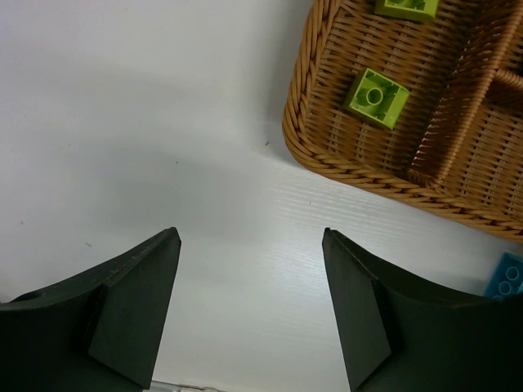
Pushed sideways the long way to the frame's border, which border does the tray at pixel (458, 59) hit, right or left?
left
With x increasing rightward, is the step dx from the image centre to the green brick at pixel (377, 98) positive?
yes
